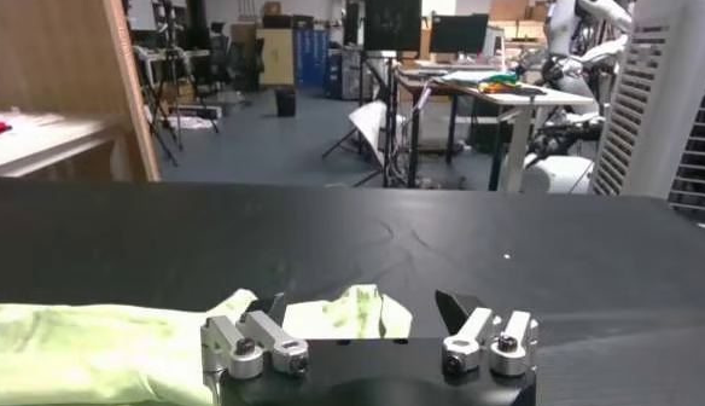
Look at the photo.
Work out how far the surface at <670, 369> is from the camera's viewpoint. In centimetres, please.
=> Roughly 28.9 centimetres.
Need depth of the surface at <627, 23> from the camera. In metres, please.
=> Roughly 2.118 metres.
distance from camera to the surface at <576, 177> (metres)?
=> Roughly 2.418 metres.
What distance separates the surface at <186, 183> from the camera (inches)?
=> Roughly 24.4 inches.
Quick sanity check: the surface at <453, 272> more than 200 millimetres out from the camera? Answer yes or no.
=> Yes.
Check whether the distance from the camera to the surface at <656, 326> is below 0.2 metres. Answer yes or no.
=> No.
